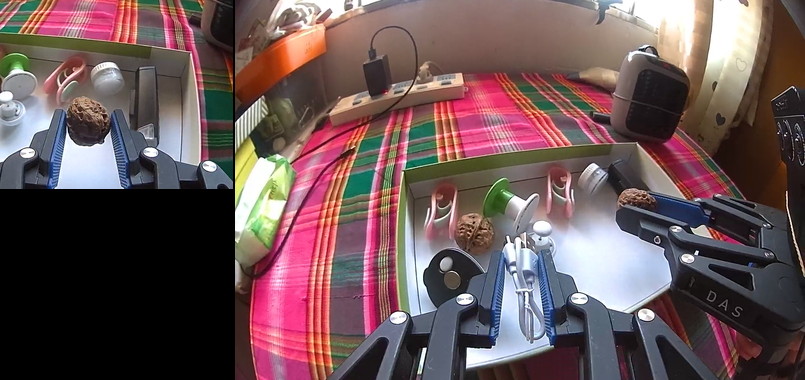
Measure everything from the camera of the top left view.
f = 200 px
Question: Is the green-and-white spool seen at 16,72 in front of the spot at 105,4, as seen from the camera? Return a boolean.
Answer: True

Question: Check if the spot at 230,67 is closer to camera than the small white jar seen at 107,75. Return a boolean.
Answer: False

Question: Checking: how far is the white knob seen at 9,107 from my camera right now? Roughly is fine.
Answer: 15 cm

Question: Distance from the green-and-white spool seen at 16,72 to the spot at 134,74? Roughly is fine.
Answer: 11 cm

